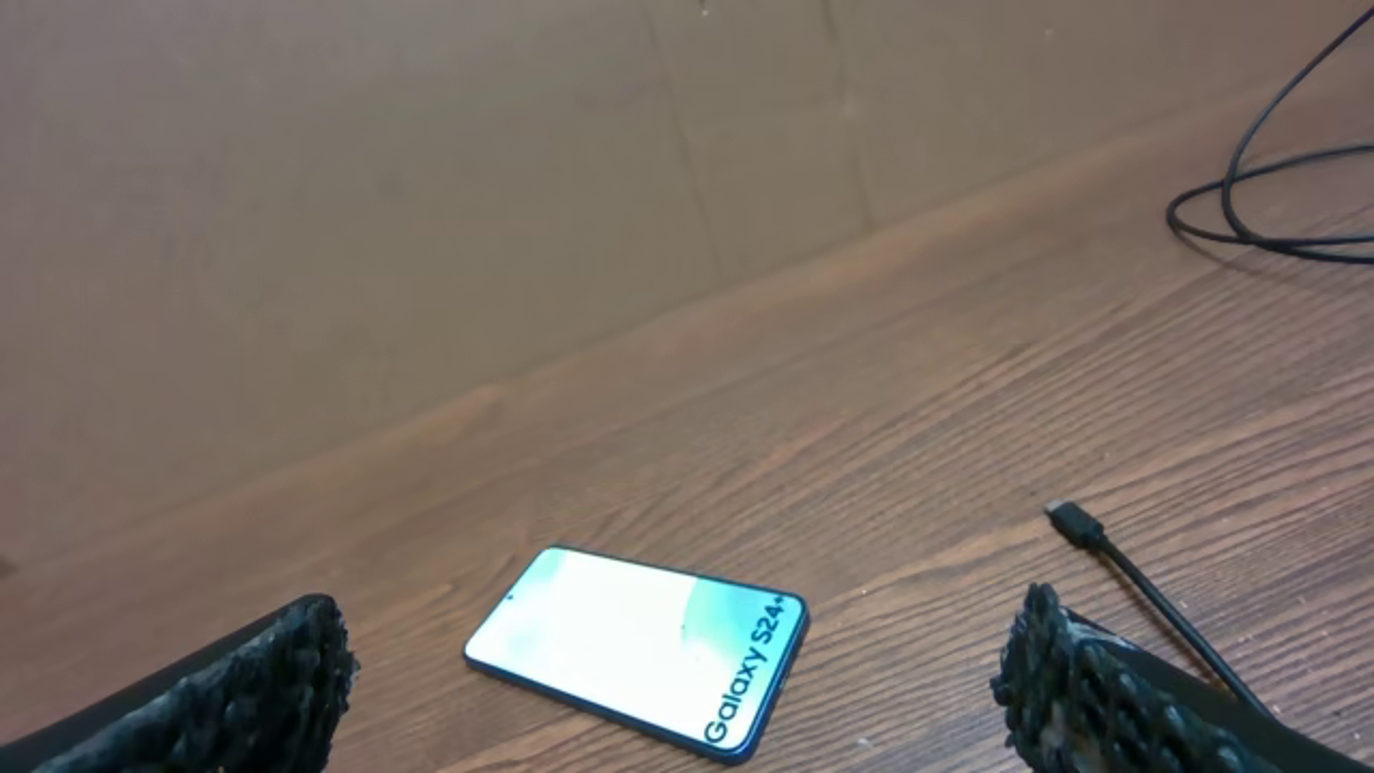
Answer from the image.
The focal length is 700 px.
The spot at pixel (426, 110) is 22.4 centimeters above the table.
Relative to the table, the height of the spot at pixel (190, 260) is 18.4 centimeters.
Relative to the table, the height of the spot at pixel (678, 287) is 1.7 centimeters.
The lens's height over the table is 24.3 centimeters.
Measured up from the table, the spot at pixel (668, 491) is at 0.0 centimeters.
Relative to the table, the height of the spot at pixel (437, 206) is 15.5 centimeters.
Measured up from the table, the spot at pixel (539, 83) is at 21.3 centimeters.
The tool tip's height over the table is 17.0 centimeters.
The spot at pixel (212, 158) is 24.4 centimeters above the table.
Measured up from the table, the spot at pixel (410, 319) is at 7.8 centimeters.
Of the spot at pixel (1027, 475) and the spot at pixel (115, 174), the spot at pixel (1027, 475) is lower.
